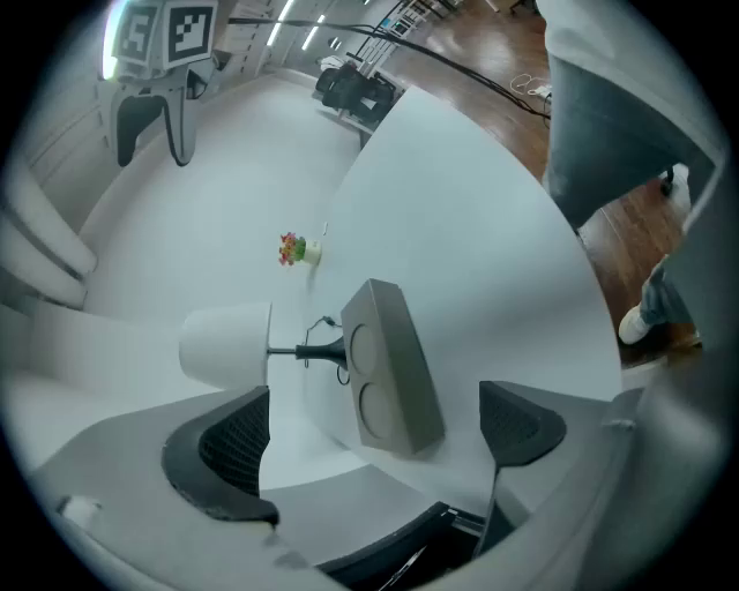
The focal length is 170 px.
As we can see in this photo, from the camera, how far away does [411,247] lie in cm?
32.6

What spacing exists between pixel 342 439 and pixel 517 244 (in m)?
0.621

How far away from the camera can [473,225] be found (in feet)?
0.724

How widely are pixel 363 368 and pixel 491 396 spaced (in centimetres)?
20.8

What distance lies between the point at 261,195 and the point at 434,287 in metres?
1.499

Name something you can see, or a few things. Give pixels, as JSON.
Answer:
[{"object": "olive-grey box", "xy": [387, 371]}]

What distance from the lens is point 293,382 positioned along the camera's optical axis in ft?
2.593

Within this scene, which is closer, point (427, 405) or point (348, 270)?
point (427, 405)

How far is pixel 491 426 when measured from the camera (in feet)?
0.261

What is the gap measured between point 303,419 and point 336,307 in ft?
1.737

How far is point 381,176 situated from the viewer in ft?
1.568

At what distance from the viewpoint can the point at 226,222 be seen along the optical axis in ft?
3.073

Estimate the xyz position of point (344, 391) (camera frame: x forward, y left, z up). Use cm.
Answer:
(46.2, 8.0, -27.3)

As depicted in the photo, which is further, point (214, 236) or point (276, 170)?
point (276, 170)

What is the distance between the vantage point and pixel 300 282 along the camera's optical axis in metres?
1.122

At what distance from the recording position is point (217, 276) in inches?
33.39

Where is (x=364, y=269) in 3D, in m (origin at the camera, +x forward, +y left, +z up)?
(0.471, 0.022, 0.076)

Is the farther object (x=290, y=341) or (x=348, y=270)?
(x=290, y=341)
